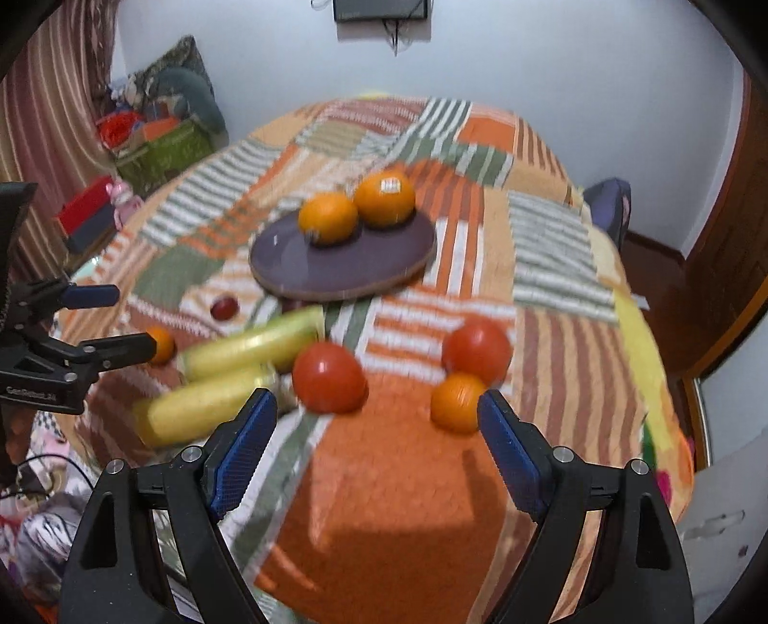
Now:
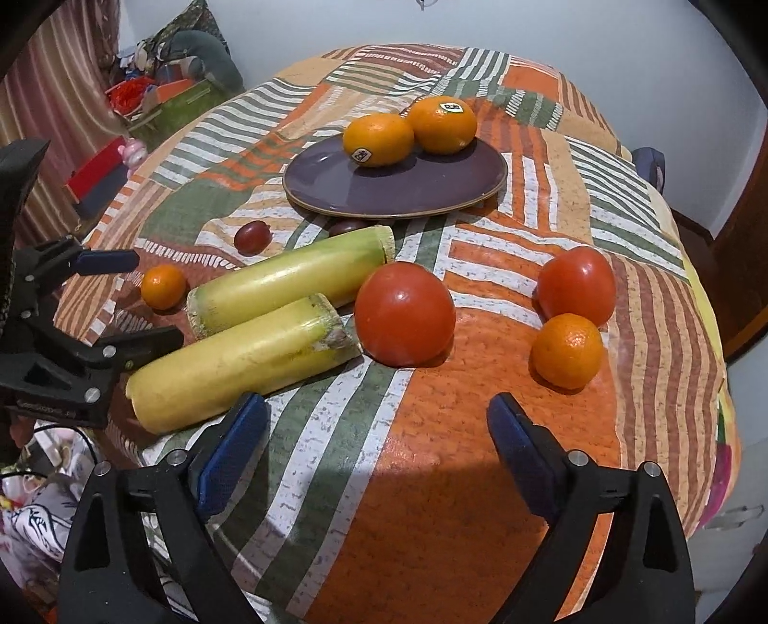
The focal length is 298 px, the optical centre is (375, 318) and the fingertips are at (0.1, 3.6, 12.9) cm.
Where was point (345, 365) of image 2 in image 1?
[286, 411]
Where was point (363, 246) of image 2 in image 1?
[299, 327]
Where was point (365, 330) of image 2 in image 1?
[299, 389]
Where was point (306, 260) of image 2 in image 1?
[259, 336]
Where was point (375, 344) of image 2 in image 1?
[306, 398]
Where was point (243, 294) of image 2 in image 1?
[215, 358]
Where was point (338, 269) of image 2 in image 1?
[281, 344]
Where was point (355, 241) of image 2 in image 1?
[294, 323]
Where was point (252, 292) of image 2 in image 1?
[221, 357]
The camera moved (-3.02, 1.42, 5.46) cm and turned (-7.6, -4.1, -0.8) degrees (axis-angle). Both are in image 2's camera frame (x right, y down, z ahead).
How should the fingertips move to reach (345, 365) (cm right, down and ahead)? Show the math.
In image 1: (286, 411)
Lens distortion: too large to triangulate
Depth ≈ 12.7 cm
Right of the camera = (x − centre x) × depth / focal length = (345 − 375) × 12.7 / 298 = -1.3 cm
Down from the camera = (y − centre y) × depth / focal length = (365 − 318) × 12.7 / 298 = 2.0 cm
Offset = (right, down, depth) − fingertips = (-1.3, 2.0, 12.7) − (0.1, 3.6, 12.9) = (-1.4, -1.6, -0.2) cm
Between the fingers? maybe
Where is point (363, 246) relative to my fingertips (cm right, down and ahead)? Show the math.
In image 1: (299, 327)
Lens distortion: small
With the camera's turn undone = (299, 327) rotated by (7.6, 4.1, 0.8) degrees = (321, 287)
Shift in x = 321 − 363 = -42 px
Pixels from centre = 321 − 375 = -54 px
Depth = (focal length × move right − pixels from centre × move ahead) / shift = (298 × (-3.02) − (-54) × 5.46) / (-42) = (-899.96 − (-294.84)) / (-42) = -605.12 / (-42) = 14.4 cm
Right of the camera = (x − centre x) × depth / focal length = (363 − 375) × 14.4 / 298 = -0.6 cm
Down from the camera = (y − centre y) × depth / focal length = (246 − 318) × 14.4 / 298 = -3.5 cm
Offset = (right, down, depth) − fingertips = (-0.6, -3.5, 14.4) − (0.1, 3.6, 12.9) = (-0.7, -7.1, 1.5) cm
Between the fingers? no
